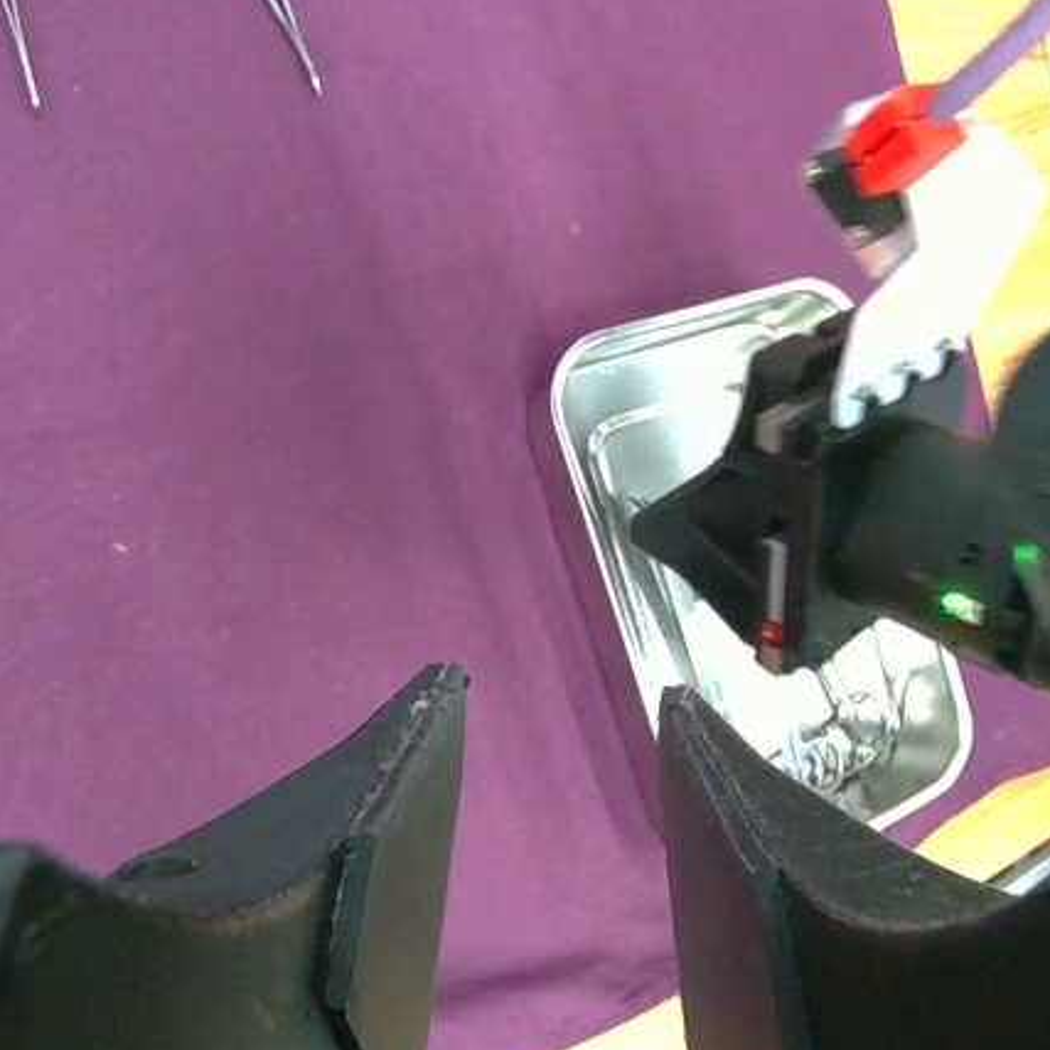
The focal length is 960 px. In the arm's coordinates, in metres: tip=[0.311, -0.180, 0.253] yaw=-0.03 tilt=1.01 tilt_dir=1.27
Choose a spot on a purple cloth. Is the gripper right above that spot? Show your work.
Purple cloth: pixel (148, 377)
Where the gripper would land: (312, 662)
Gap right in the image ≈ -0.064 m
Gap up in the image ≈ 0.100 m
Image right, in the arm's axes = (cos(yaw), sin(yaw)) = (cos(-0.03), sin(-0.03)) = (1.000, -0.030)
Image up, in the arm's axes = (-sin(yaw), cos(yaw)) = (0.030, 1.000)
Move = gap right * image right + gap up * image up = -0.064 * (1.000, -0.030) + 0.100 * (0.030, 1.000) = (-0.061, 0.102) m
Goal = tip + move = (0.311, -0.180) + (-0.061, 0.102) = (0.250, -0.078) m
Length of the move = sqrt((-0.061)^2 + 0.102^2) = 0.119 m
Lined up (within 0.02 m)? 0.119 >= 0.02, so no
